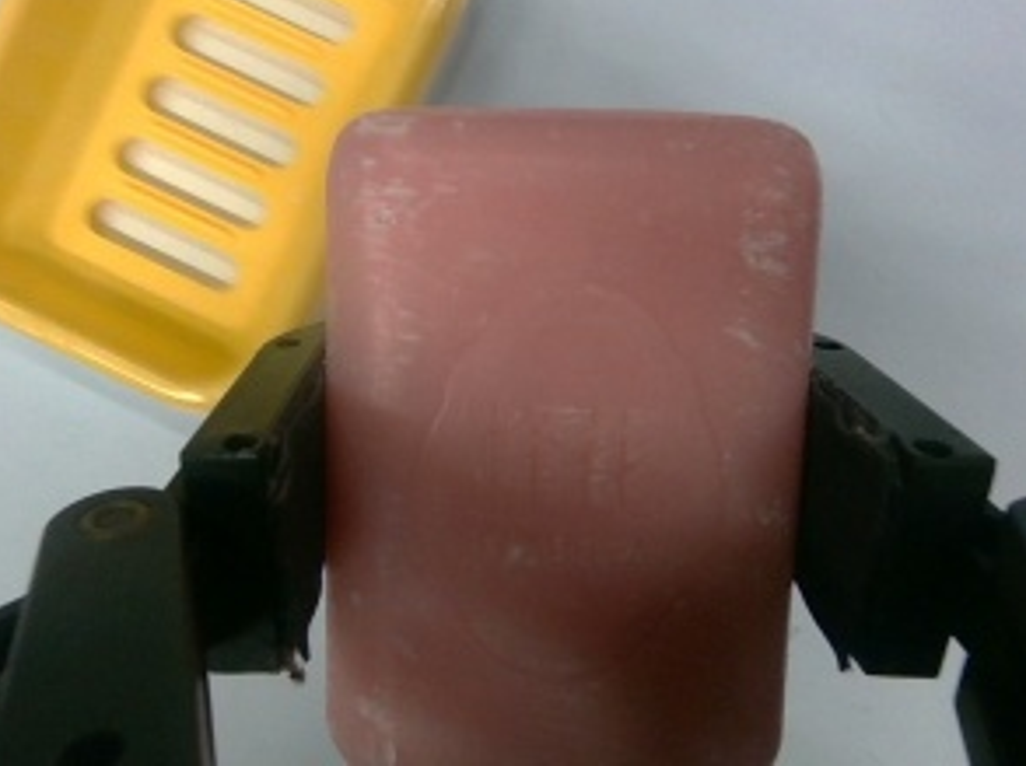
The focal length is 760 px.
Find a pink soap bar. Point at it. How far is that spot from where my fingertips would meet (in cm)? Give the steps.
Where the fingertips would meet: at (531, 390), depth: about 11.2 cm
Pink soap bar: at (572, 250), depth: about 6.5 cm
Ahead = object depth - fingertip depth = 6.5 - 11.2 = -4.7 cm
Right of the fingertips: about 0.0 cm
Down from the fingertips: about -1.5 cm
Distance = sqrt(ahead^2 + right^2 + down^2) = sqrt((-4.7)^2 + 0.0^2 + (-1.5)^2) = 4.9 cm
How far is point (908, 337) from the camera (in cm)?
20.3
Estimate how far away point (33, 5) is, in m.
0.171
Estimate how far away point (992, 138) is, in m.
0.201
